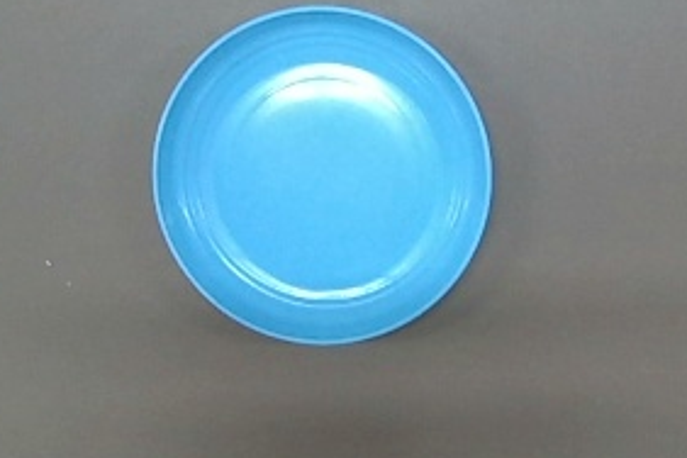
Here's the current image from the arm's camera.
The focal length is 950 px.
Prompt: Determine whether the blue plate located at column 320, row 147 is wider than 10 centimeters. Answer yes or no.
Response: yes

